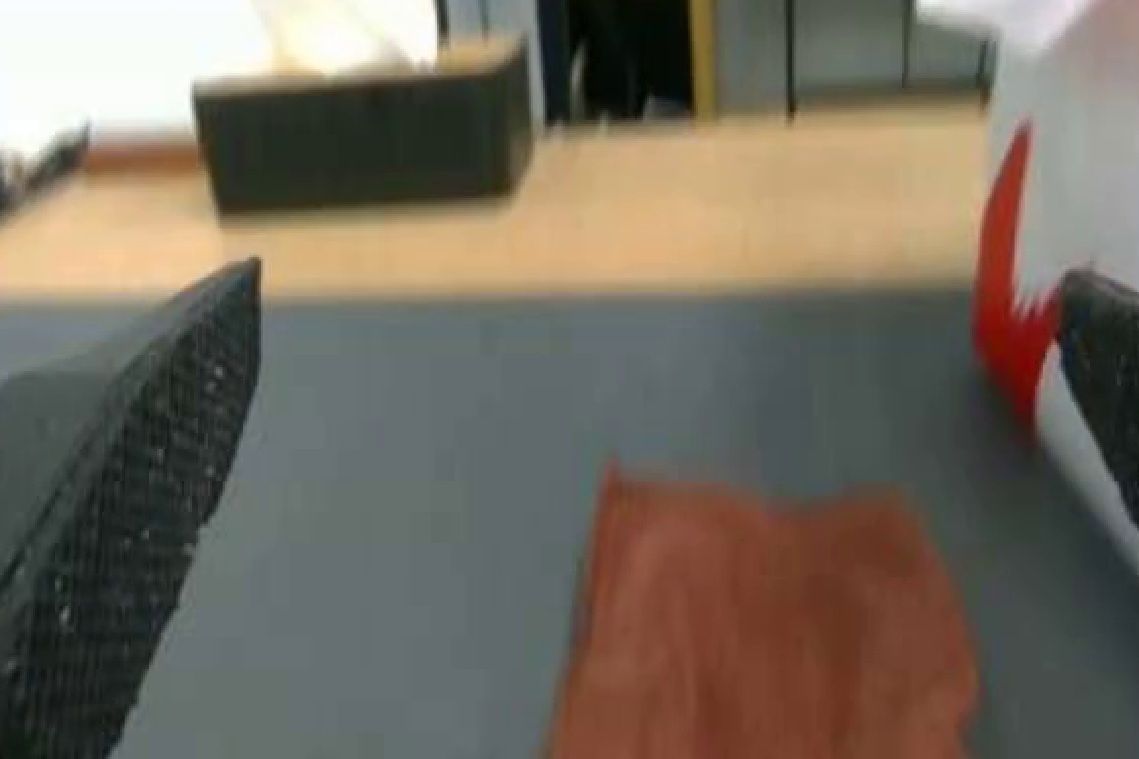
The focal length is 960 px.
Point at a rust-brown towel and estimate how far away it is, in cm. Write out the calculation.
Location: (771, 669)
Endpoints: (561, 686), (977, 686)
Span in the image = 977 - 561 = 416 px
Actual span ≈ 11.8 cm
Depth = focal length × actual span / span in the image = 960 × 11.8 / 416 = 27.2 cm
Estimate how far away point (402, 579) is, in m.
0.35
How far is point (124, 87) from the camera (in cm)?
87.3
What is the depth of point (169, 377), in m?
0.10
